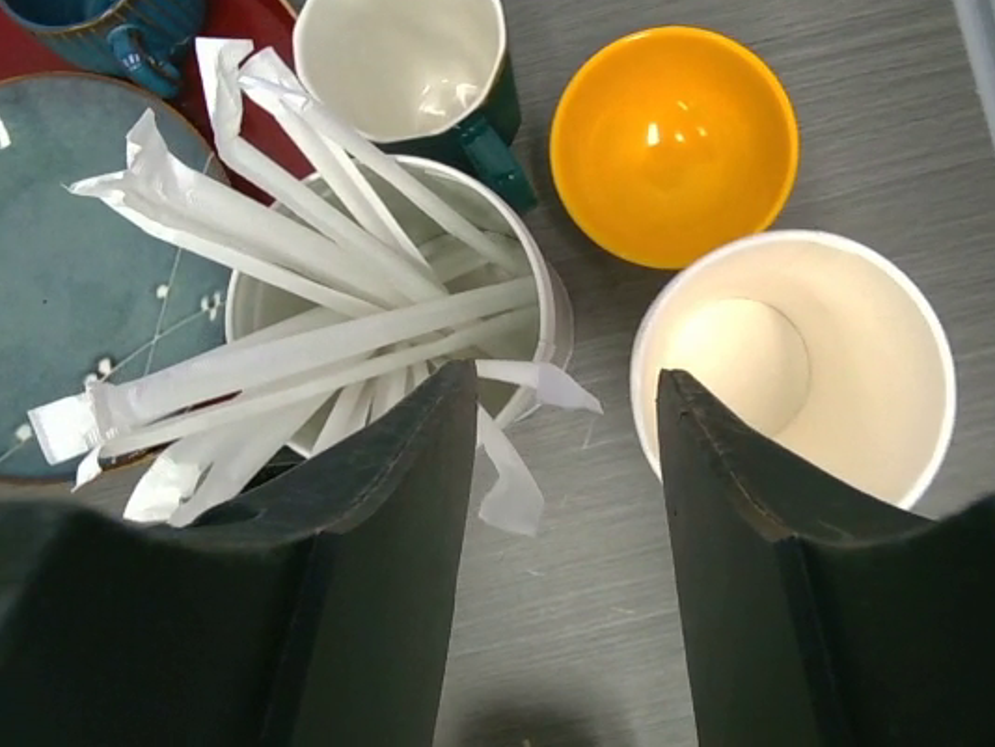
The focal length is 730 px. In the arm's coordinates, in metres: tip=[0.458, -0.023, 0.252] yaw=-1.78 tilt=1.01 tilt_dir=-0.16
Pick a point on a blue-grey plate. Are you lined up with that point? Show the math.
Blue-grey plate: at (82, 298)
Spot straight below the gripper: (601, 395)
Offset right in the image ≈ -0.274 m
Offset up in the image ≈ 0.048 m
Image right, in the arm's axes = (cos(yaw), sin(yaw)) = (cos(-1.78), sin(-1.78)) = (-0.208, -0.978)
Image up, in the arm's axes = (-sin(yaw), cos(yaw)) = (0.978, -0.208)
Move = offset right · image right + offset up · image up = -0.274 · (-0.208, -0.978) + 0.048 · (0.978, -0.208) = (0.104, 0.258) m
Goal = tip + move = (0.458, -0.023) + (0.104, 0.258) = (0.562, 0.235) m
Distance to move = √(0.104² + 0.258²) = 0.278 m
Lined up (within 0.02 m)? 0.278 ≥ 0.02, so no
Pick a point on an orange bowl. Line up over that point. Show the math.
Orange bowl: at (675, 127)
Spot straight below the gripper: (601, 395)
Offset right in the image ≈ 0.037 m
Offset up in the image ≈ 0.132 m
Image right, in the arm's axes = (cos(yaw), sin(yaw)) = (cos(-1.78), sin(-1.78)) = (-0.208, -0.978)
Image up, in the arm's axes = (-sin(yaw), cos(yaw)) = (0.978, -0.208)
Move = offset right · image right + offset up · image up = 0.037 · (-0.208, -0.978) + 0.132 · (0.978, -0.208) = (0.121, -0.064) m
Goal = tip + move = (0.458, -0.023) + (0.121, -0.064) = (0.579, -0.087) m
Distance to move = √(0.121² + (-0.064)²) = 0.137 m
Lined up already (within 0.02 m)? 0.137 ≥ 0.02, so no
